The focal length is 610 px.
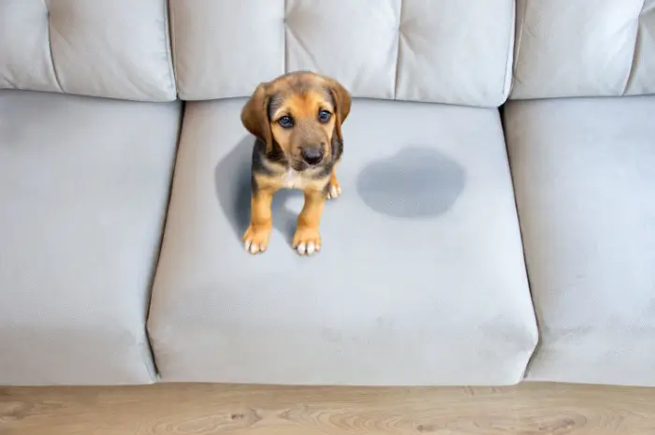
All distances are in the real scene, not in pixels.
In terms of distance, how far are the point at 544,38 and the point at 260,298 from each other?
91 cm

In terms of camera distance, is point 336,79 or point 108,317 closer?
point 108,317

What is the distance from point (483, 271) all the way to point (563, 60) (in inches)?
23.1

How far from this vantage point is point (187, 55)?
1.45 meters

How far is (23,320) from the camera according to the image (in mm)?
1196

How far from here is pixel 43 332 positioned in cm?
120

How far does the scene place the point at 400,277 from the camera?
4.08 feet

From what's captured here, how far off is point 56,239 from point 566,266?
1.08 meters

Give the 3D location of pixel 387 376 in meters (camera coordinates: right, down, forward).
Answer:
(0.13, 0.35, 1.34)

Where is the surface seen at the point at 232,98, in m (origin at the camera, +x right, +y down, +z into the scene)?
(-0.24, -0.30, 1.55)

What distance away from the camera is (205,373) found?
1343 millimetres

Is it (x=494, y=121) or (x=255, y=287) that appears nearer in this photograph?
(x=255, y=287)

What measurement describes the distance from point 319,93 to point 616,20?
790 millimetres

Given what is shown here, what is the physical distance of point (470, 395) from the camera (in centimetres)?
159

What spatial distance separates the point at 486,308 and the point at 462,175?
0.34 meters

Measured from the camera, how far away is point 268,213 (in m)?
1.29

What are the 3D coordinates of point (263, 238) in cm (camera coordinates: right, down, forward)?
(-14, 4, 128)

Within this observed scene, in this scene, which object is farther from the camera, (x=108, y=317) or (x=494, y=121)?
(x=494, y=121)

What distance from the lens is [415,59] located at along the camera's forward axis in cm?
146

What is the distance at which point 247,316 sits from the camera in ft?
3.96

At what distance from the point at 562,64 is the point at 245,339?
3.24 ft
